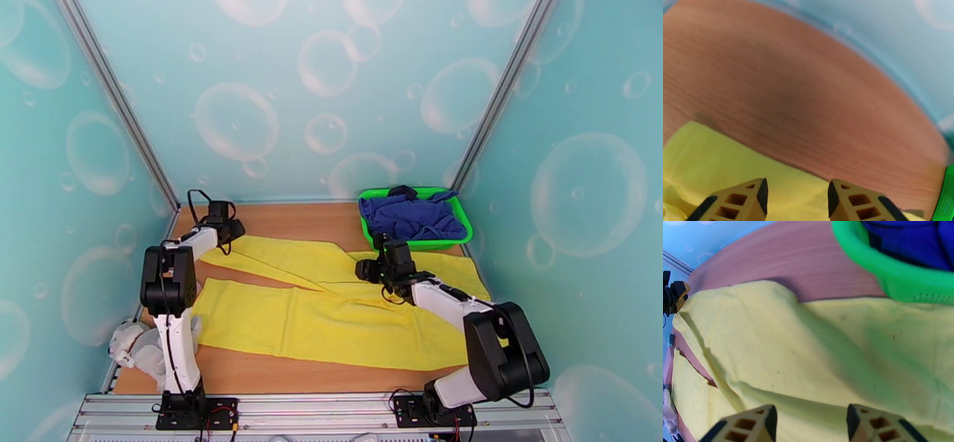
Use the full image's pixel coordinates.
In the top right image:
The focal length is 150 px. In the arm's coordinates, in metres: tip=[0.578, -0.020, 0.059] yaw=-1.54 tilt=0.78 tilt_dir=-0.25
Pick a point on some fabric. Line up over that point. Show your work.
Fabric: at (718, 160)
Spot straight below the gripper: (789, 176)
Gap right in the picture ≈ -0.067 m
Gap up in the picture ≈ 0.011 m
Picture right, in the arm's axes = (cos(yaw), sin(yaw)) = (cos(-1.54), sin(-1.54)) = (0.031, -1.000)
Picture up, in the arm's axes = (-sin(yaw), cos(yaw)) = (1.000, 0.031)
Move = gap right × picture right + gap up × picture up = -0.067 × (0.031, -1.000) + 0.011 × (1.000, 0.031) = (0.009, 0.067) m
Target = tip + move = (0.578, -0.020) + (0.009, 0.067) = (0.587, 0.047) m
Distance to move = √(0.009² + 0.067²) = 0.068 m
Lined up already (within 0.02 m)? 0.068 ≥ 0.02, so no
